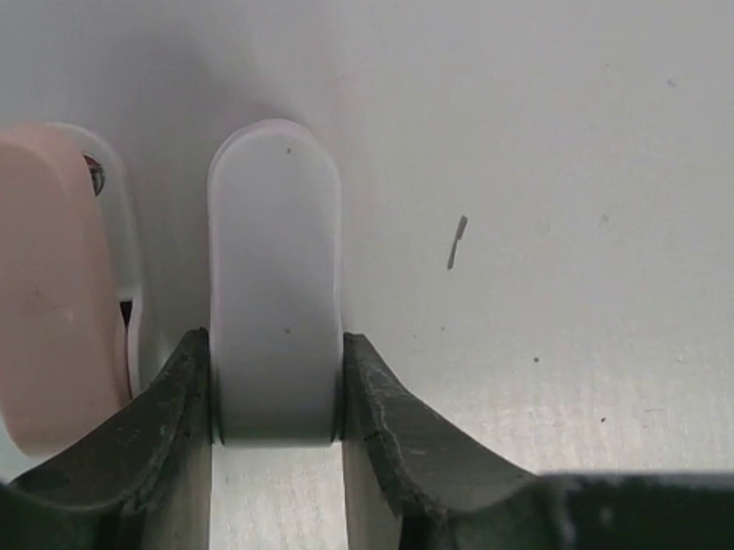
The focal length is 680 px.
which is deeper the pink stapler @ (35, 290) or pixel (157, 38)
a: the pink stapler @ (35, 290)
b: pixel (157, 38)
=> b
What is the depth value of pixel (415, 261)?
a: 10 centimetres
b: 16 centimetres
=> b
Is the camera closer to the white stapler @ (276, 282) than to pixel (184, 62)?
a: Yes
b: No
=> a
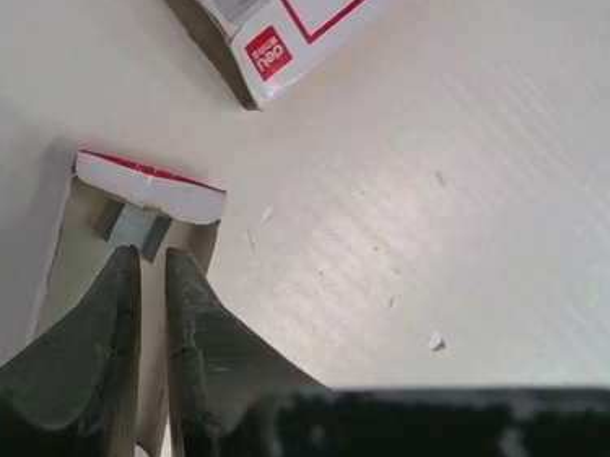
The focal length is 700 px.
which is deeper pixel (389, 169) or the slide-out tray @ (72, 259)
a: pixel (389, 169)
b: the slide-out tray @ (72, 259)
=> a
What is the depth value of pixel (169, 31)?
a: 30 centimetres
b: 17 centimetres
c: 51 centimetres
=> b
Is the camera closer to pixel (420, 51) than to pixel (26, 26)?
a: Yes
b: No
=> b
